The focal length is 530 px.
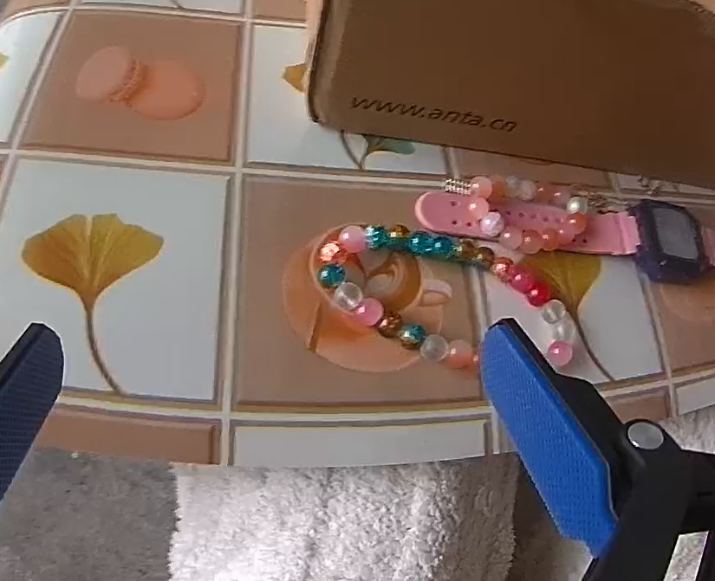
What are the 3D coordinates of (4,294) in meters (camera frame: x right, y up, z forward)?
(-0.126, -0.007, 0.163)

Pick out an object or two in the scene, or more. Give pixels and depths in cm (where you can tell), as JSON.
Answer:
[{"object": "patterned tabletop", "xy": [139, 84], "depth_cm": 21.3}, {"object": "open cardboard box", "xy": [528, 67], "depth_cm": 19.4}, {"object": "pink bead bracelet", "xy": [528, 221]}, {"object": "pink watch", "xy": [673, 234], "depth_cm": 23.7}]

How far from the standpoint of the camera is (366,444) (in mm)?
178

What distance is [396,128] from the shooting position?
228 mm

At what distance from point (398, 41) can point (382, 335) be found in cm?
10.9

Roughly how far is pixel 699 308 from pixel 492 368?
192 millimetres

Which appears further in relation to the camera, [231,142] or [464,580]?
[231,142]

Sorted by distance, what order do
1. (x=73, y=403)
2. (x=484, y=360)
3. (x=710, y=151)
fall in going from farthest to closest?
(x=710, y=151) > (x=73, y=403) > (x=484, y=360)

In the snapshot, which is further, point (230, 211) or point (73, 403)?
point (230, 211)

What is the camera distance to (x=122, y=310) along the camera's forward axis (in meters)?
0.174

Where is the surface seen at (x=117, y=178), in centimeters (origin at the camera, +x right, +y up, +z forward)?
(-9.5, 4.2, 19.3)

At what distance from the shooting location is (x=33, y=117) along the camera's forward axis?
0.632 feet

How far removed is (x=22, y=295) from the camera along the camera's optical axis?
16.5 cm

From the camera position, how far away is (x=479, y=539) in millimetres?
196

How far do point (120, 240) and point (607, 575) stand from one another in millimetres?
184

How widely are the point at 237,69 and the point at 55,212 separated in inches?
4.32

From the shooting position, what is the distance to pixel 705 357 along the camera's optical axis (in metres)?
0.226

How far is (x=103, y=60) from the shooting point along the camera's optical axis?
0.698 ft
